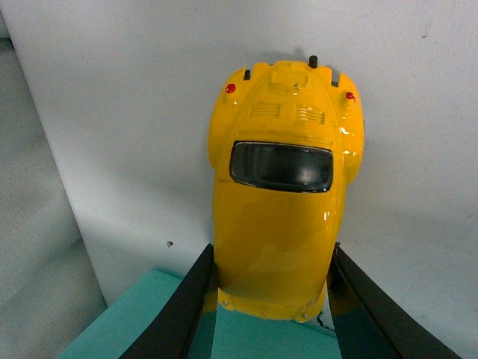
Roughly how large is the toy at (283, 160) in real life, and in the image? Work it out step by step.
Real span ≈ 7.8 cm
Edge pixels: (267, 318), (294, 61)
Apparent span = √((294 − 267)² + (318 − 61)²) = 258 px
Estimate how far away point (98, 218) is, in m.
0.178
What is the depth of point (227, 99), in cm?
8.4
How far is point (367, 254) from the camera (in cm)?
11.2
